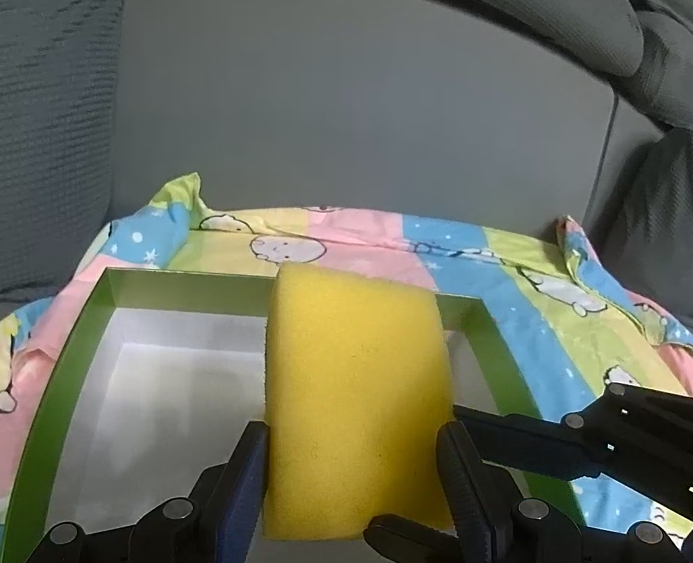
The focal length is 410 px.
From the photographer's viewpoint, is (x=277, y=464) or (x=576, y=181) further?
(x=576, y=181)

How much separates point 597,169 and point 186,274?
0.641 metres

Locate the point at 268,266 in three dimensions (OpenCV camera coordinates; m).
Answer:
(-0.077, -0.016, 0.400)

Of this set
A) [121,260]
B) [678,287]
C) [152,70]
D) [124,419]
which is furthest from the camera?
[678,287]

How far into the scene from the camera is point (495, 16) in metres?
0.434

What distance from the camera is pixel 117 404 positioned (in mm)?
232

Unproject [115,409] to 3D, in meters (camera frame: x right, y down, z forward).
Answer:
(-0.154, 0.080, 0.228)

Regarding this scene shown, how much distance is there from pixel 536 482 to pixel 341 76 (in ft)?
1.458

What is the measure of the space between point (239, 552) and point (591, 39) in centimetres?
66.1

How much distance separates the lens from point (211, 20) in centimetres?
37.1

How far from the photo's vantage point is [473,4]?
422mm

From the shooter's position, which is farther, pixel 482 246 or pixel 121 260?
pixel 482 246

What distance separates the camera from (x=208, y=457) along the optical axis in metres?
0.221

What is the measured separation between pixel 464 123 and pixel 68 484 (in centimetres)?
55.0

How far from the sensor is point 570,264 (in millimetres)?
502

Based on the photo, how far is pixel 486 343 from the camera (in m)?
0.272

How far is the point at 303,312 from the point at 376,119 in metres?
0.402

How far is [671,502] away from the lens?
8.3cm

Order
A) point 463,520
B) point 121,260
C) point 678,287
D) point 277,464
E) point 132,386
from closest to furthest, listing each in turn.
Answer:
point 463,520 → point 277,464 → point 132,386 → point 121,260 → point 678,287

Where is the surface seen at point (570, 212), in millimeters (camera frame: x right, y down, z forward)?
(367, -122, 593)

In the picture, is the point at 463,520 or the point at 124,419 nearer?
the point at 463,520

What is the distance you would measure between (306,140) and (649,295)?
563 millimetres

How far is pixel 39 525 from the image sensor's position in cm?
12.3
